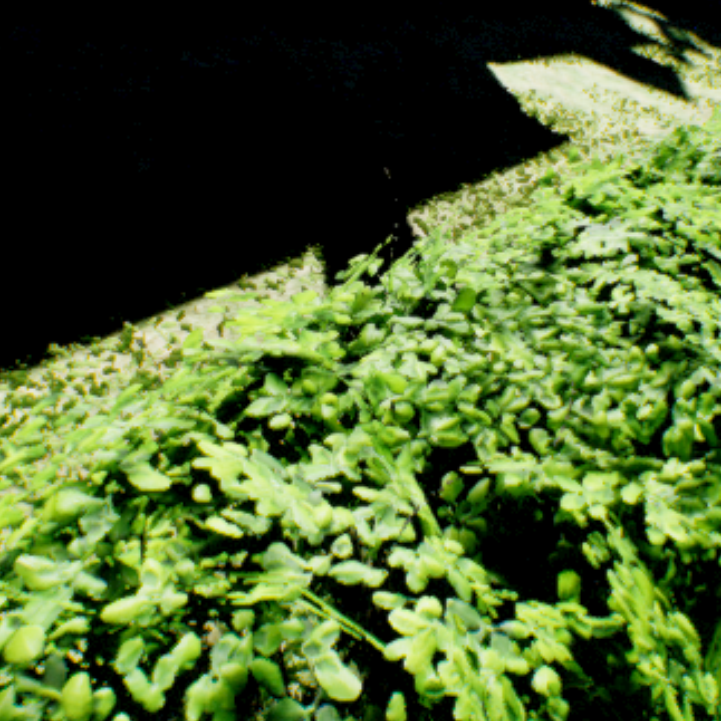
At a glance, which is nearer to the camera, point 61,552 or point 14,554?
point 61,552

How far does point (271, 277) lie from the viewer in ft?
21.3

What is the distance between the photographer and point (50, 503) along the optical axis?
2.19m

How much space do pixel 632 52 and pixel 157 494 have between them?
20.5 meters

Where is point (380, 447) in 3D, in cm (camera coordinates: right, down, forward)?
(7, 26, 238)

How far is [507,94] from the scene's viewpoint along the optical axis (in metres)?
12.5

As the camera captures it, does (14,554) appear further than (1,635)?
Yes

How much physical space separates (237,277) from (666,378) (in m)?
4.15

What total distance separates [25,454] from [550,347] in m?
2.15

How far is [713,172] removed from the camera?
19.1 feet

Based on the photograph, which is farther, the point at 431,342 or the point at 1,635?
the point at 431,342

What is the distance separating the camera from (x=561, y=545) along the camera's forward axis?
239cm

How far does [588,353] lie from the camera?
258 cm

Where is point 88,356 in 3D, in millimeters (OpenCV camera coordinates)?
(-1935, -76, 5214)

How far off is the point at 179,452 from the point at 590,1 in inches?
996

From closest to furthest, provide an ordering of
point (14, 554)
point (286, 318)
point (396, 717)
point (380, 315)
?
point (396, 717), point (14, 554), point (286, 318), point (380, 315)

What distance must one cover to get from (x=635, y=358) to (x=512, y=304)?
0.92 meters

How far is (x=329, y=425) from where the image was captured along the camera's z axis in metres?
2.47

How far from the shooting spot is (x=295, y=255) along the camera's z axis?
687cm

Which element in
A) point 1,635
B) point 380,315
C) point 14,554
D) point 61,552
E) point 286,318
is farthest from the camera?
point 380,315

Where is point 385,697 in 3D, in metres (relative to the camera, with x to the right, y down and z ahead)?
(0.14, 1.69, 4.03)

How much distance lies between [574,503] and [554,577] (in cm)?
34

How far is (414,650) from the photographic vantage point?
1843 millimetres
